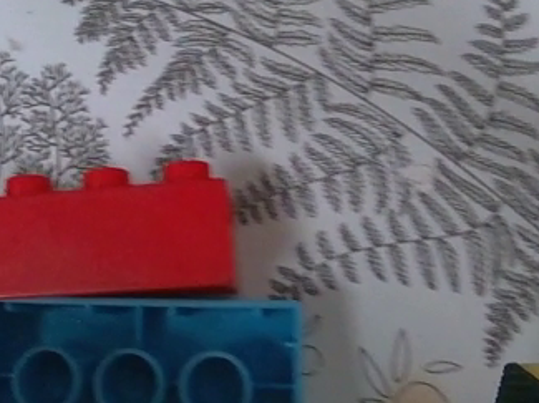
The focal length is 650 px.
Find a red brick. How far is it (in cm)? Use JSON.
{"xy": [62, 241], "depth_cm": 12.2}
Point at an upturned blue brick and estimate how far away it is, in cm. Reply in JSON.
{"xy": [133, 390], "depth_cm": 12.3}
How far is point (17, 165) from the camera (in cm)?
15.7
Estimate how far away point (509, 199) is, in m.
0.14
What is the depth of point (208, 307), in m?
0.12
